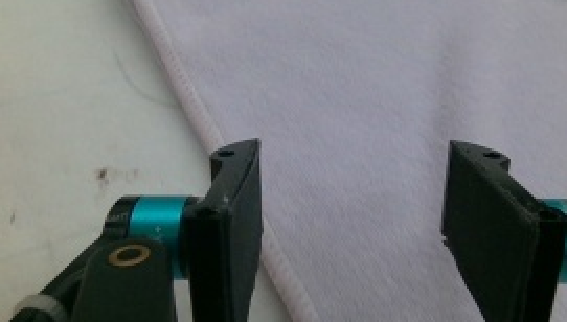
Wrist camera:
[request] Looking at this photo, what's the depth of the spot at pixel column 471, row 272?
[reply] I'd estimate 0.088 metres.
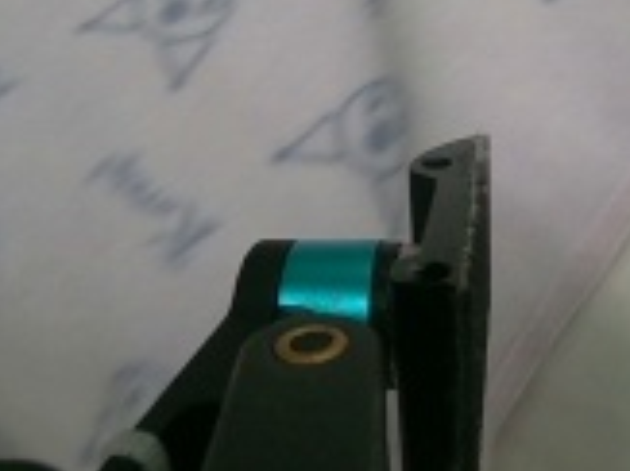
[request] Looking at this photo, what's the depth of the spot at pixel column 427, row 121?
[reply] I'd estimate 0.132 metres.
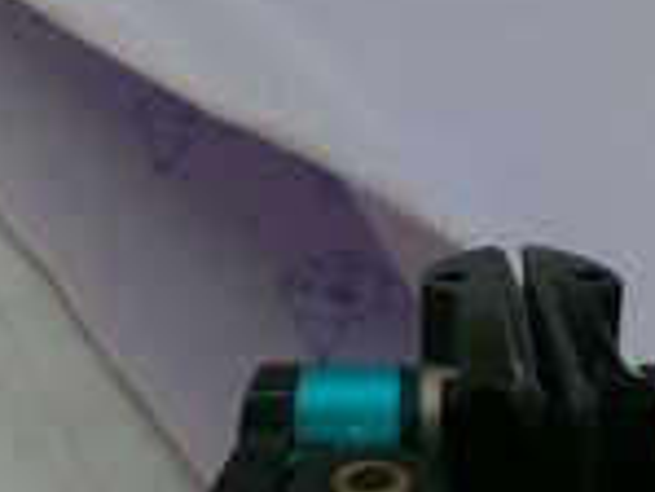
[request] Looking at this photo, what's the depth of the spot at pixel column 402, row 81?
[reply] I'd estimate 0.239 metres.
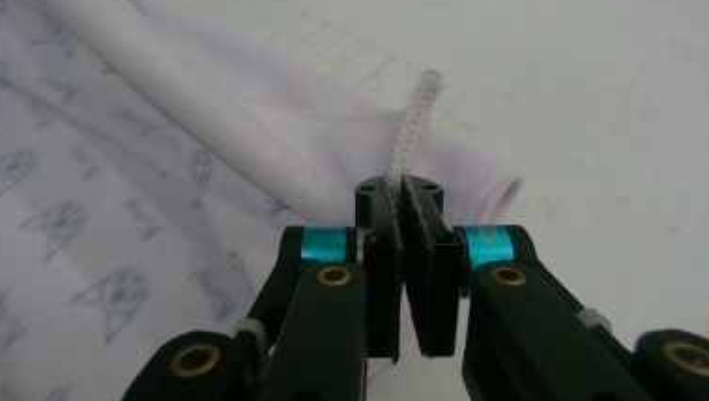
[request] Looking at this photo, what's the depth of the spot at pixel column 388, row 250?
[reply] I'd estimate 0.081 metres.
